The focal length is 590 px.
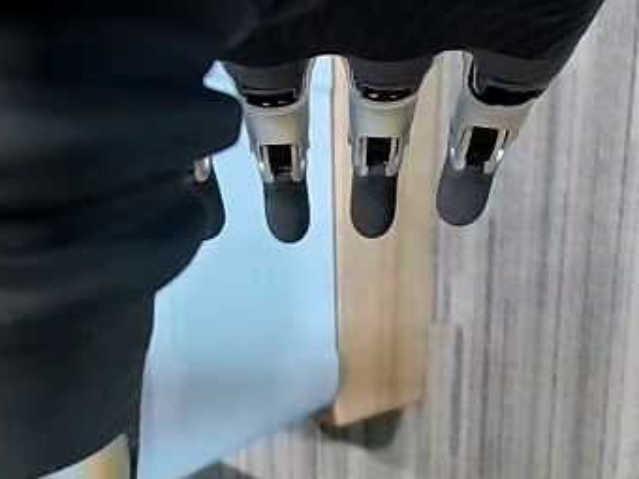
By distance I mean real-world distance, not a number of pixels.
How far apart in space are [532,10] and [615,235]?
1.681 feet

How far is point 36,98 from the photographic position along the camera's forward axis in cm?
4.7

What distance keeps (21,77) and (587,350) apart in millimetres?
587

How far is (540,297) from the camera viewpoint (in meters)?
0.58

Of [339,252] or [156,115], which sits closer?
[156,115]

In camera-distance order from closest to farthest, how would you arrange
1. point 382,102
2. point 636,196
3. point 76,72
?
point 76,72 → point 382,102 → point 636,196

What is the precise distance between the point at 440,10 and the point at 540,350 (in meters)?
0.56

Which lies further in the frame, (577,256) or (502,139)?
(577,256)

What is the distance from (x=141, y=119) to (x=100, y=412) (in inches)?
1.22

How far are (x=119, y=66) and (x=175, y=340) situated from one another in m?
0.41

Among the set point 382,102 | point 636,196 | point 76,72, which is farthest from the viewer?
point 636,196

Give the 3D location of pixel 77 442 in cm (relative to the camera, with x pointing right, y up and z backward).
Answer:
(-2.6, -2.2, -6.2)

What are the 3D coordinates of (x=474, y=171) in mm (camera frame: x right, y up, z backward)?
(42, 18, -163)

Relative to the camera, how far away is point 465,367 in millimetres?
629

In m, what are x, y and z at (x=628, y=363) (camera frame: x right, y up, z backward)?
(0.284, -0.114, -0.527)

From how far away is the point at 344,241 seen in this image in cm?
56.5

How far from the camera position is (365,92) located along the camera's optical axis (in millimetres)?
142

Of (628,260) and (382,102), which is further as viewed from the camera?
(628,260)

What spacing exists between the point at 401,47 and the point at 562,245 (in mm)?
528

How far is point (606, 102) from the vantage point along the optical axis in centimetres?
54.0

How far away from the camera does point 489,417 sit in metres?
0.61

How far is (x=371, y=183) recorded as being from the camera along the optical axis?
179mm

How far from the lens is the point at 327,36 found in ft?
0.29
